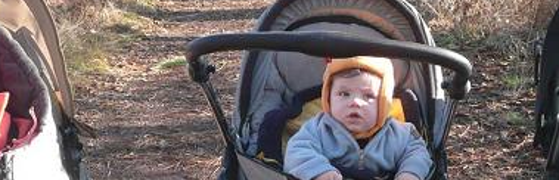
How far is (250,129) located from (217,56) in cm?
405

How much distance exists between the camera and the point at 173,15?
959 centimetres

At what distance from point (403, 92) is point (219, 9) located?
271 inches

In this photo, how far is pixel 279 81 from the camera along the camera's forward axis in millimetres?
3581

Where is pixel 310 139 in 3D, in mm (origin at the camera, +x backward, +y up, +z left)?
(-3006, -182, -114)

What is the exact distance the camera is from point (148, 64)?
7262mm

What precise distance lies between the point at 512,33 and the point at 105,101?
319cm

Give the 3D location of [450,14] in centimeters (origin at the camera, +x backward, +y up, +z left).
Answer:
(-719, 67, -152)

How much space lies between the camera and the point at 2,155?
3088 millimetres

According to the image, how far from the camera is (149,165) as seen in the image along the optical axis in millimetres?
4938

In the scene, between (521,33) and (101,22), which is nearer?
(521,33)

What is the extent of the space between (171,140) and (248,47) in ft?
9.66

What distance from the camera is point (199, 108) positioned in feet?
19.6

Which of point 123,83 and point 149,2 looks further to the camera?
point 149,2

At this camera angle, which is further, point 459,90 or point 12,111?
point 12,111

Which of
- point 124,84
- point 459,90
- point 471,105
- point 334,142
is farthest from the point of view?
point 124,84

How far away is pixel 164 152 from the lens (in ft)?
16.8

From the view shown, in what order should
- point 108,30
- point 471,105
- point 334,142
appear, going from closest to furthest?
point 334,142
point 471,105
point 108,30

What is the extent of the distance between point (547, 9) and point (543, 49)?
3206 millimetres

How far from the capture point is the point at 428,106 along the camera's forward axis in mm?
3328

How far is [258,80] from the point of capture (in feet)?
11.6

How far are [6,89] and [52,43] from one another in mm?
269

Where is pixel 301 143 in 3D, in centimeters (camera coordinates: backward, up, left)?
(-297, -20, -8)
